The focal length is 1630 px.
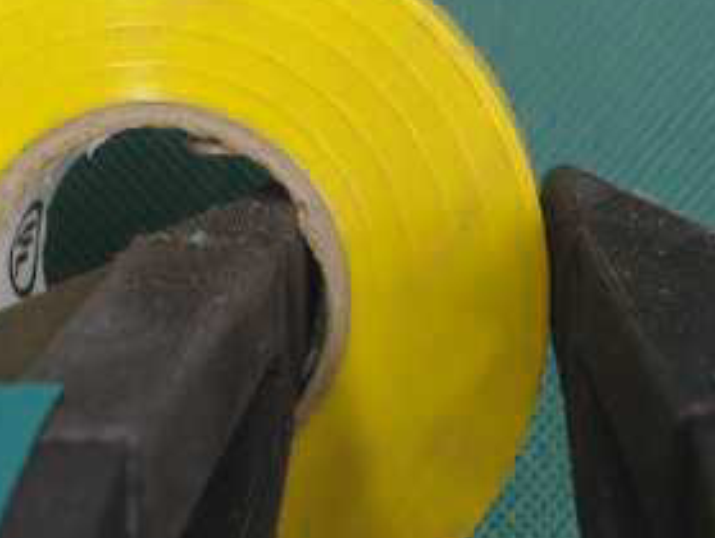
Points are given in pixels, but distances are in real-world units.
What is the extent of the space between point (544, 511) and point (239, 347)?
0.086m

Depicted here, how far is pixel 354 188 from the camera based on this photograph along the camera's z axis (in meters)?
0.147

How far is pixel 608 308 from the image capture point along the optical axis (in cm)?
12.3

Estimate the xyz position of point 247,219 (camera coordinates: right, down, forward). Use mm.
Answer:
(-10, -4, 142)

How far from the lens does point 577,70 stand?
0.626 feet

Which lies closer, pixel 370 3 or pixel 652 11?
pixel 370 3

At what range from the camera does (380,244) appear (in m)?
0.148

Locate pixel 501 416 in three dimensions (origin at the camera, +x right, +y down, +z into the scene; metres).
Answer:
(0.013, 0.014, 0.151)

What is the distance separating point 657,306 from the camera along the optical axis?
4.71 inches

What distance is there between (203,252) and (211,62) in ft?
0.069

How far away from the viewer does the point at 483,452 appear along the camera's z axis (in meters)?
0.152

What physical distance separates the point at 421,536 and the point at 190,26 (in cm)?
5.2

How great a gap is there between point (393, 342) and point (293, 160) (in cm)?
1.9

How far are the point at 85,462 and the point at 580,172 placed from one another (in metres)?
0.076

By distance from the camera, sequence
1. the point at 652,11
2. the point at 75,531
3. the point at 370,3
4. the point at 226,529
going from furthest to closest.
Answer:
the point at 652,11
the point at 370,3
the point at 226,529
the point at 75,531

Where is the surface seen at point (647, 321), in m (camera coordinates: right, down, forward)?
(0.021, 0.004, 0.116)

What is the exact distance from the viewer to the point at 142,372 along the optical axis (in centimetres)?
10.5

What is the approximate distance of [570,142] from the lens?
0.628 ft

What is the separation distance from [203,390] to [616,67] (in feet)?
0.326

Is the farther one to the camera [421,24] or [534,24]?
[534,24]

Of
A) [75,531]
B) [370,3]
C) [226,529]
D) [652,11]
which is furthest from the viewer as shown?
[652,11]

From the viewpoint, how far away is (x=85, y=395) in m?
0.100

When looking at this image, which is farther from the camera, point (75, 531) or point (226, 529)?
point (226, 529)
